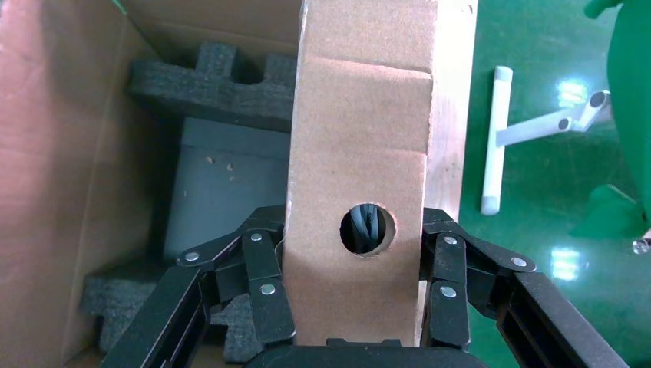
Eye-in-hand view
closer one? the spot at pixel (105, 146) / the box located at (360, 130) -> box located at (360, 130)
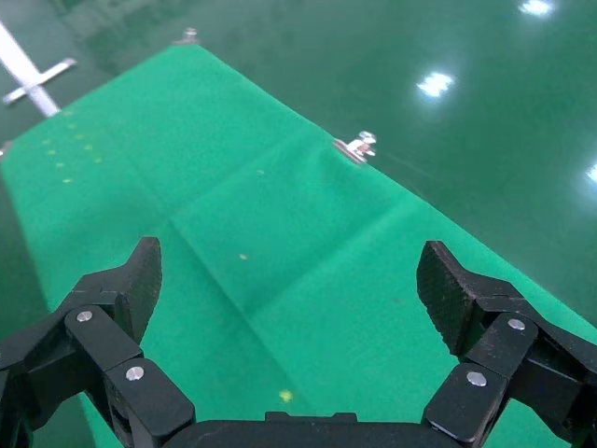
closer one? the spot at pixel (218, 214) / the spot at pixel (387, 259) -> spot at pixel (387, 259)
